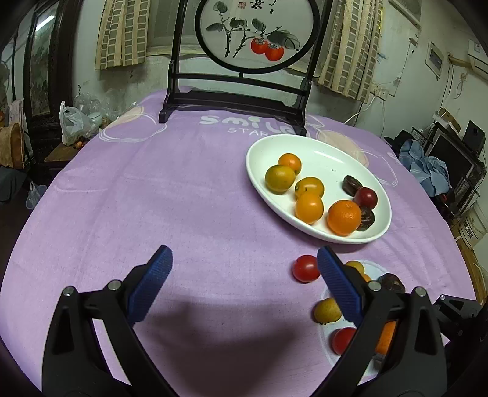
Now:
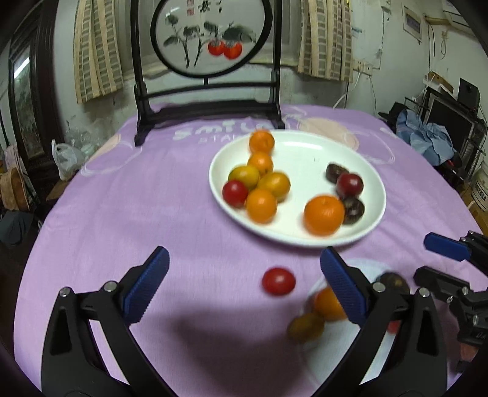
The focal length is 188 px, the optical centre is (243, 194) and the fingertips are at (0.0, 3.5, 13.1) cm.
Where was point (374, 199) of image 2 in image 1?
[382, 213]
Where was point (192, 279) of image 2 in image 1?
[227, 259]
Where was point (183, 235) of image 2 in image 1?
[217, 217]
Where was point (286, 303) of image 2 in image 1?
[311, 289]
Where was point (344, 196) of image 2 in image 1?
[359, 205]
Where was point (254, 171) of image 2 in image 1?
[291, 171]
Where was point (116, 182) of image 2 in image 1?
[141, 153]
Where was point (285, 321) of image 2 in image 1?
[309, 305]
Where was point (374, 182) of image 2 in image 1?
[382, 200]
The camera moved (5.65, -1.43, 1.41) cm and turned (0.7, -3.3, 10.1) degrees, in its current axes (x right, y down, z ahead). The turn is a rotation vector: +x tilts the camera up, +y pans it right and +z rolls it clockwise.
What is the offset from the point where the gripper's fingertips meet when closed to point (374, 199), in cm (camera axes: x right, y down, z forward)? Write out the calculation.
Same point in image 1: (382, 213)
Lens distortion: too large to triangulate
Estimated depth ≈ 21.6 cm
Right of the camera ≈ 18.3 cm
Down from the camera ≈ 0.8 cm
Offset = (right, down, depth) - fingertips = (18.3, 0.8, 21.6) - (0.0, 3.5, 13.1) = (18.3, -2.7, 8.5) cm
Would the fingertips close on that exact spot? no
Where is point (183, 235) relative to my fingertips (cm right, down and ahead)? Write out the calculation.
Same point in image 1: (217, 217)
Lens distortion: too large to triangulate
Estimated depth ≈ 20.3 cm
Right of the camera ≈ -6.9 cm
Down from the camera ≈ 4.8 cm
Offset = (right, down, depth) - fingertips = (-6.9, 4.8, 20.3) - (0.0, 3.5, 13.1) = (-6.9, 1.3, 7.2) cm
Would the fingertips close on that exact spot? no
